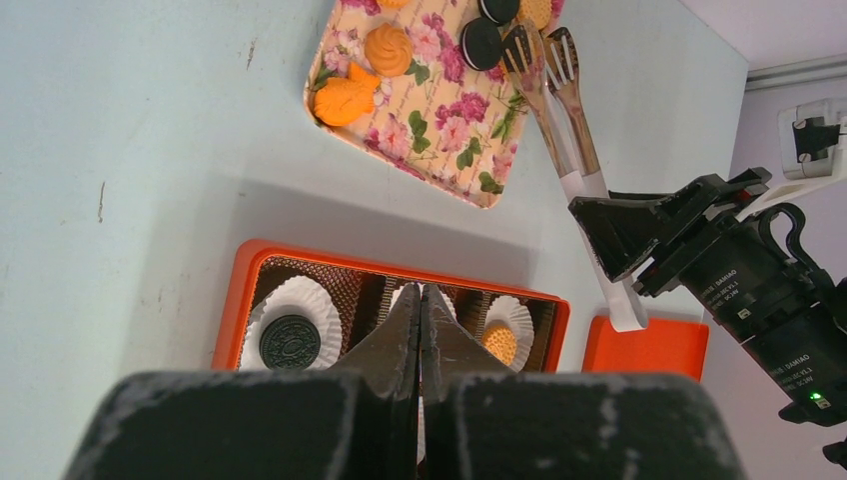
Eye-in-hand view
Operator: To drop the round black cookie at pixel [290, 342] out of the shot soonest, which way should the camera pan, right or left? Answer in JSON.
Robot: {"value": "right"}
Operator: Ranked by vertical place in the image, with rank 1 nearest the top edge, which of the orange cookie at pixel [387, 40] or the round black cookie at pixel [290, 342] has the higher-numbered rank? Answer in JSON.
Robot: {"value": "the round black cookie"}
Operator: Rotating the picture 90 degrees counterclockwise, which would sit farther right, the orange cookie at pixel [387, 40] or the round black cookie at pixel [290, 342]? Answer in JSON.
Robot: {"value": "the round black cookie"}
